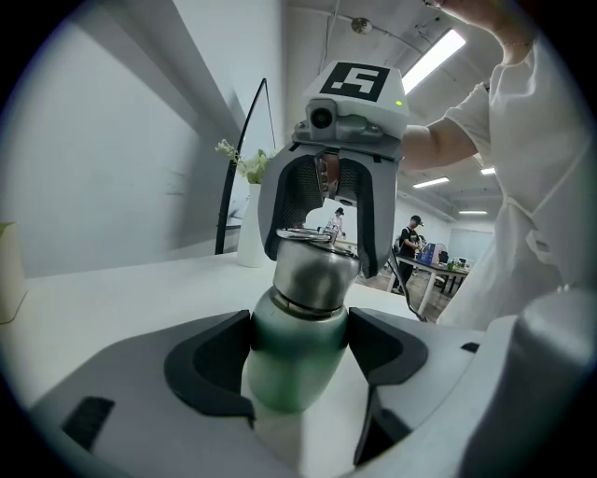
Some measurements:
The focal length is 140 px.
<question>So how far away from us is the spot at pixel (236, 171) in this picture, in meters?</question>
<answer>It's 0.597 meters away.</answer>
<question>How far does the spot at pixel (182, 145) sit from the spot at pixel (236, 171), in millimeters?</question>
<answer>About 366 millimeters, straight-line.</answer>
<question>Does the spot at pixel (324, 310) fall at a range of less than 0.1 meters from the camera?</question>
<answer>Yes</answer>
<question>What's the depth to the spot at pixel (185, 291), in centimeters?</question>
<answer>Looks like 20.8 centimeters.</answer>
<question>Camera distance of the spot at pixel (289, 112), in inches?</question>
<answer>97.9 inches or so.</answer>
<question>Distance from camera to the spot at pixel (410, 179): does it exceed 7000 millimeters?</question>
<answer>No</answer>
